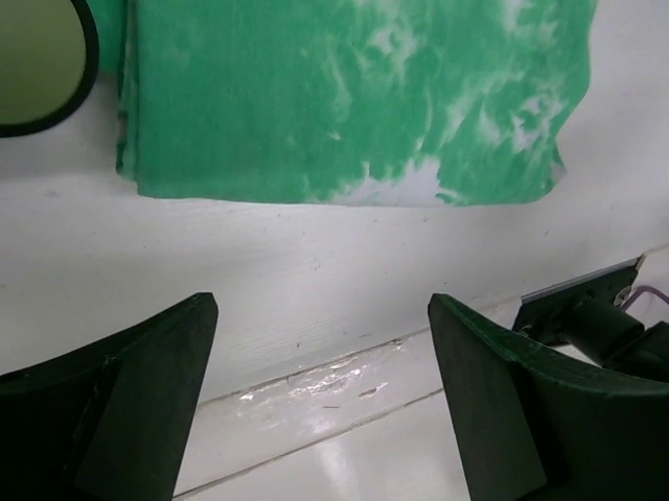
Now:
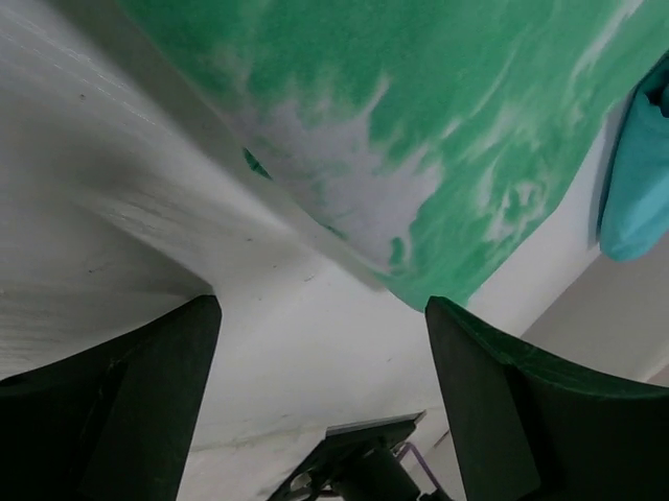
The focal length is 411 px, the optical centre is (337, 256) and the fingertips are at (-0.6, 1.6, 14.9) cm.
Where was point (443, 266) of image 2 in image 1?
[490, 184]
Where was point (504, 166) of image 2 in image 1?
[497, 107]
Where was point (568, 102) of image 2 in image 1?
[529, 32]
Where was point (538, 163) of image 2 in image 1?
[533, 81]
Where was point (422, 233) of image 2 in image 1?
[453, 181]
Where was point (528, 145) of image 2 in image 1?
[511, 81]
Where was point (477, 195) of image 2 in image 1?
[485, 137]
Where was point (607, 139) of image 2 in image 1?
out of view
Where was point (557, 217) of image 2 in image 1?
out of view
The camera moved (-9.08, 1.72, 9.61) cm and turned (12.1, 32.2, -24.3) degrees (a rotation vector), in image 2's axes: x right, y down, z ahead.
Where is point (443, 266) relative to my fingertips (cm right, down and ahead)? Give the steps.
In image 1: (490, 184)
Lens distortion: small
Without the rotation = (490, 184) rotated by (-12.1, -32.2, 24.3) degrees = (254, 290)
Parallax in x = 254 - 443 = -189 px
Pixels from centre = 254 - 337 = -83 px
Depth = (focal length · move right - pixels from centre · move ahead) / parallax = (411 · (-9.08) - (-83) · 9.61) / (-189) = (-3731.88 - (-797.63)) / (-189) = -2934.25 / (-189) = 15.5 cm
Right of the camera = (x - centre x) · depth / focal length = (443 - 337) · 15.5 / 411 = 4.0 cm
Down from the camera = (y - centre y) · depth / focal length = (266 - 256) · 15.5 / 411 = 0.4 cm
Offset = (right, down, depth) - fingertips = (4.0, 0.4, 15.5) - (-0.6, 1.6, 14.9) = (4.6, -1.2, 0.6) cm
If I closed now, would that point be between the fingertips? maybe
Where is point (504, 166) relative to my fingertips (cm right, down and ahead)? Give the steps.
In image 1: (497, 107)
Lens distortion: small
Without the rotation = (497, 107) rotated by (-12.1, -32.2, 24.3) degrees = (286, 230)
Parallax in x = 286 - 504 = -218 px
Pixels from centre = 286 - 337 = -51 px
Depth = (focal length · move right - pixels from centre · move ahead) / parallax = (411 · (-9.08) - (-51) · 9.61) / (-218) = (-3731.88 - (-490.11)) / (-218) = -3241.77 / (-218) = 14.9 cm
Right of the camera = (x - centre x) · depth / focal length = (504 - 337) · 14.9 / 411 = 6.1 cm
Down from the camera = (y - centre y) · depth / focal length = (166 - 256) · 14.9 / 411 = -3.3 cm
Offset = (right, down, depth) - fingertips = (6.1, -3.3, 14.9) - (-0.6, 1.6, 14.9) = (6.7, -4.9, 0.0) cm
If I closed now, would that point be between the fingertips? no
